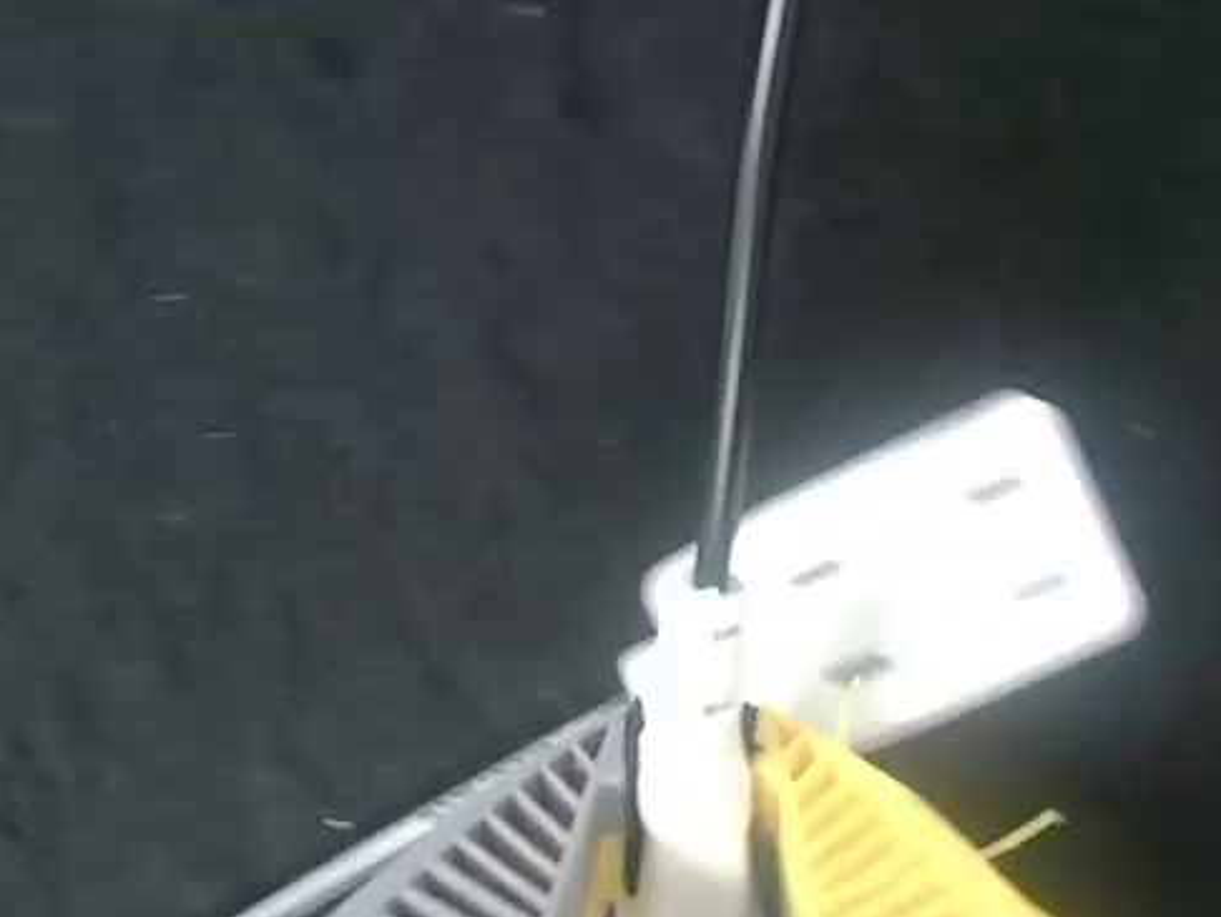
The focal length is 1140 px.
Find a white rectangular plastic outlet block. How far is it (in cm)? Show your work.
Pixel: (940, 574)
Endpoints: (859, 459), (969, 707)
Apparent size = √((969 - 859)² + (707 - 459)²) = 271 px
Physical size ≈ 3.5 cm
Distance from the camera = focal length × physical size / apparent size = 1140 × 3.5 / 271 = 14.7 cm
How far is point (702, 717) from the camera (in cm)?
11.9
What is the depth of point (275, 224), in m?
0.155
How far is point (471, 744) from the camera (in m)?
0.155
